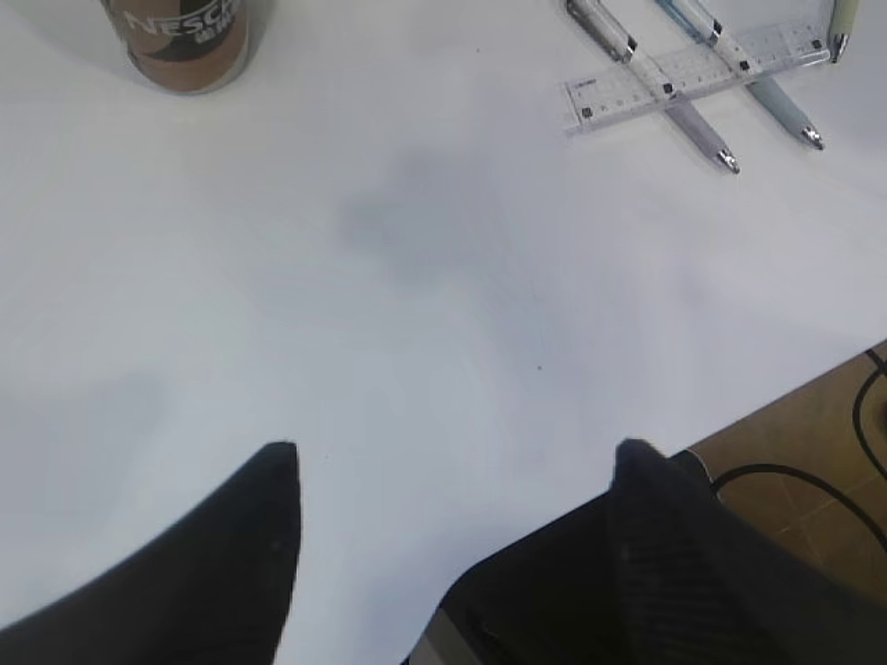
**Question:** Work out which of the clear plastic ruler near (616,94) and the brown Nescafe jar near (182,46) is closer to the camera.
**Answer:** brown Nescafe jar

